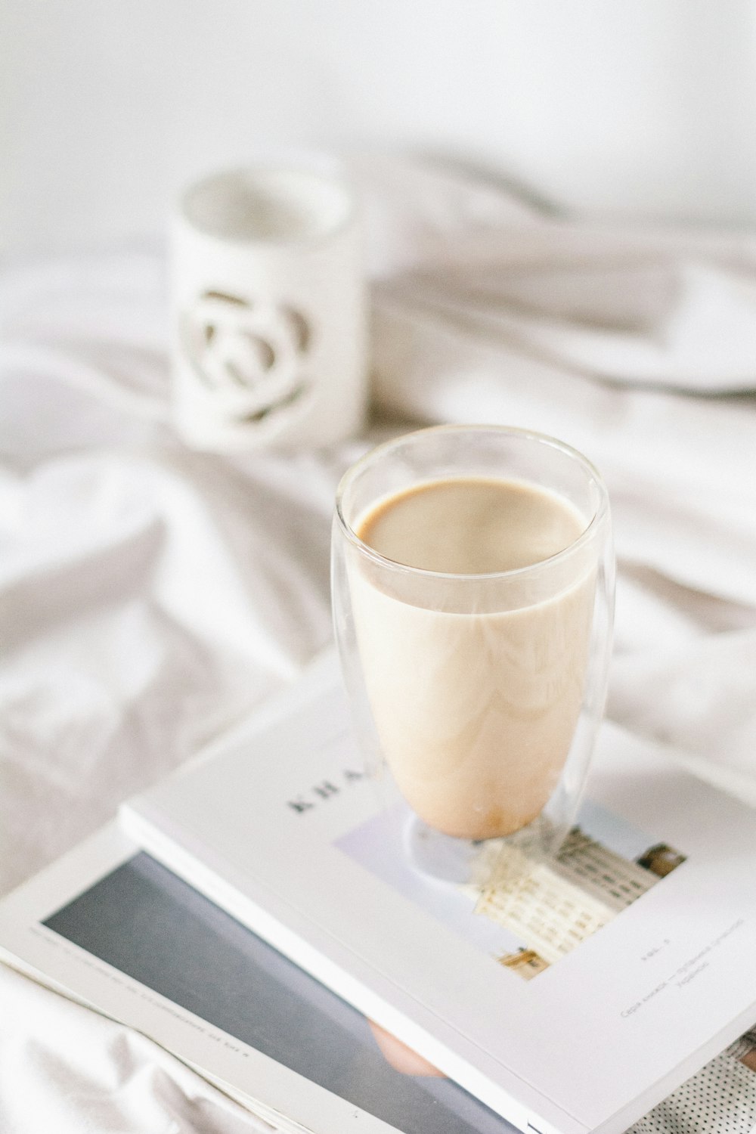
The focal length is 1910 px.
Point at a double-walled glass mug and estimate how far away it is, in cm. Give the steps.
Location: (475, 633)
Edges: (465, 426), (465, 878)
Apparent span = 878 - 426 = 452 px
Physical span ≈ 13.9 cm
Depth = focal length * physical span / apparent span = 1910 * 13.9 / 452 = 58.7 cm
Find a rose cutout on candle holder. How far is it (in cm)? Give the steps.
Location: (249, 355)
Edges: (196, 298), (299, 408)
Apparent span = sqrt((299 - 196)^2 + (408 - 298)^2) = 151 px
Physical span ≈ 6.0 cm
Depth = focal length * physical span / apparent span = 1910 * 6.0 / 151 = 75.9 cm
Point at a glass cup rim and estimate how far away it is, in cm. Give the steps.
Location: (472, 576)
Edges: (336, 506), (608, 499)
Apparent span = sqrt((608 - 336)^2 + (506 - 499)^2) = 272 px
Physical span ≈ 8.1 cm
Depth = focal length * physical span / apparent span = 1910 * 8.1 / 272 = 56.9 cm
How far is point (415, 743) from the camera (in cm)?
59.4
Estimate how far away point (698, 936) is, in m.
0.57
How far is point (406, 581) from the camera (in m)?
0.56
